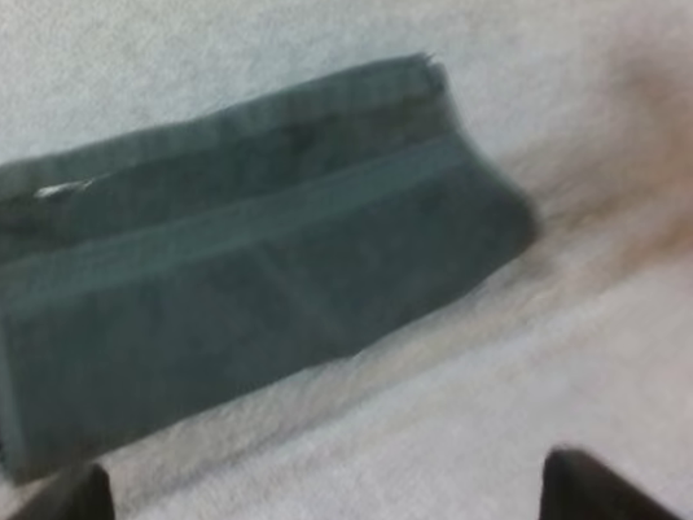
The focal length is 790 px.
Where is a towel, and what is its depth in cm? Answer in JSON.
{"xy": [228, 265], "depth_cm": 38.5}
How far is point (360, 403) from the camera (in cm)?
39.8
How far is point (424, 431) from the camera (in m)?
0.410
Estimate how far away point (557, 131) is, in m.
0.497
